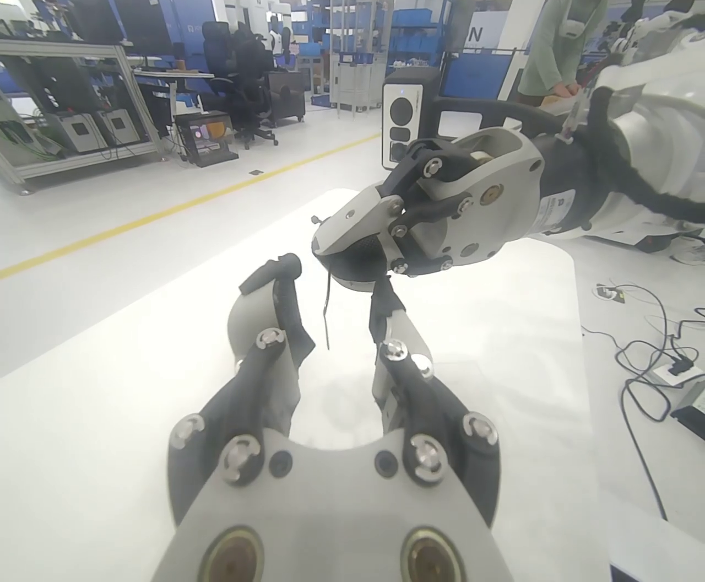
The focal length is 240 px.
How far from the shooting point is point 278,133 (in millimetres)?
3480

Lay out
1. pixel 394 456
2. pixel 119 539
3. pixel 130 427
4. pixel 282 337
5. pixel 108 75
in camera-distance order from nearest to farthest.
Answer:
pixel 394 456 → pixel 282 337 → pixel 119 539 → pixel 130 427 → pixel 108 75

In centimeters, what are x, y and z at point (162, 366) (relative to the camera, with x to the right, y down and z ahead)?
(-22.4, 9.9, 31.2)

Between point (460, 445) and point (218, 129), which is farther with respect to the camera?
point (218, 129)

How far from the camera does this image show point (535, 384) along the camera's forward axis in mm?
305

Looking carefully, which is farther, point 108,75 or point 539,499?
point 108,75

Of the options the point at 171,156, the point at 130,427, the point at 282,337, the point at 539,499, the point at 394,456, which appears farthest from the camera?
the point at 171,156

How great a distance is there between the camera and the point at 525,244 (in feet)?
1.77

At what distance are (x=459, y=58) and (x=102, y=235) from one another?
5.99 meters

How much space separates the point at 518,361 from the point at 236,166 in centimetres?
292.9

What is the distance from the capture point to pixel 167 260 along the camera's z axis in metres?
1.42

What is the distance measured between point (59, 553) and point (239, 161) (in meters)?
3.05

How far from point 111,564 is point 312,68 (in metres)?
5.88

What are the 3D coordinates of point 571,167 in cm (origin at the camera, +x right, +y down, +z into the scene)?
(11.9, -6.2, 12.5)

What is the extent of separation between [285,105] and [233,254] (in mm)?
4149

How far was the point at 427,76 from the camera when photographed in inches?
6.52

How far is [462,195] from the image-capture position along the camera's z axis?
0.388ft

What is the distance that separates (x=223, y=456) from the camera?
0.06 metres

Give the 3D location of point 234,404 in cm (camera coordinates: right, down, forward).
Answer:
(-3.1, 3.5, 7.3)

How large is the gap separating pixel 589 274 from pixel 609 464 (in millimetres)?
1209

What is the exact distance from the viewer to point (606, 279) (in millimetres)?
1524

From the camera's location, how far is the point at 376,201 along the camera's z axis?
12.4 cm

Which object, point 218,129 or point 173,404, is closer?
point 173,404
